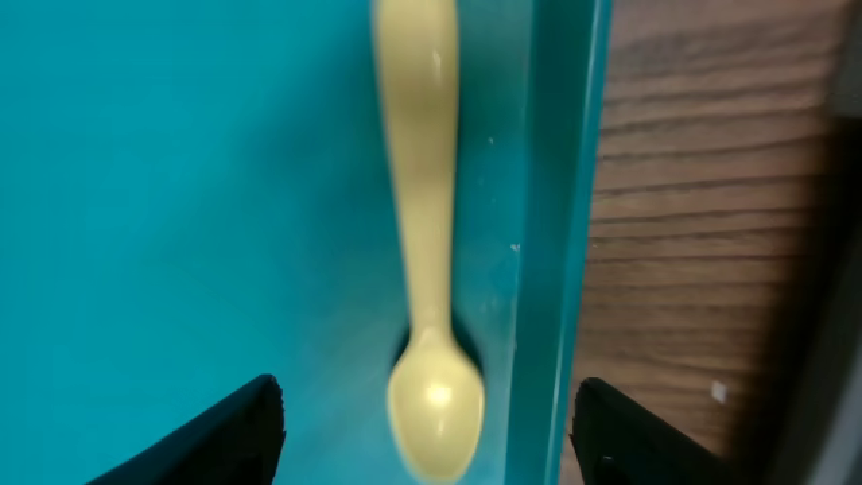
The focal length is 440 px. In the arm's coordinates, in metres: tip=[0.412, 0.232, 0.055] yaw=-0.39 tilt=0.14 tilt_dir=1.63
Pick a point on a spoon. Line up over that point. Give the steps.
Spoon: pixel (435, 392)
Where the gripper would land: (436, 311)
Gap right in the image ~ 0.000 m
Gap up in the image ~ -0.030 m
Image right, in the arm's axes = (cos(yaw), sin(yaw)) = (cos(-0.39), sin(-0.39)) = (0.925, -0.380)
Image up, in the arm's axes = (-sin(yaw), cos(yaw)) = (0.380, 0.925)
Move = gap right * image right + gap up * image up = 0.000 * (0.925, -0.380) + (-0.030) * (0.380, 0.925) = (-0.011, -0.028) m
New position = tip + move = (0.412, 0.232) + (-0.011, -0.028) = (0.401, 0.204) m
Distance to move = sqrt((-0.011)**2 + (-0.028)**2) = 0.030 m
Already lined up (within 0.02 m)? 0.030 >= 0.02, so no
